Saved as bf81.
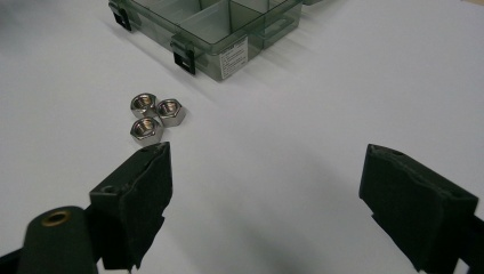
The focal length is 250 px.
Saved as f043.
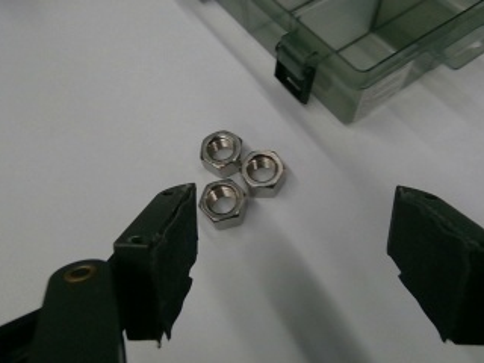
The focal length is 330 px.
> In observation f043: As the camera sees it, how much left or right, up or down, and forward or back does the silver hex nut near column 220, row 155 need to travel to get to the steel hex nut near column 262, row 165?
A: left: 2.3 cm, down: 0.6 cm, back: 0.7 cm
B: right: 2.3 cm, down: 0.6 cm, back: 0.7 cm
B: right: 2.3 cm, down: 0.6 cm, back: 0.7 cm
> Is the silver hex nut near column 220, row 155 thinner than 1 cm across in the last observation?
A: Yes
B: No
B: No
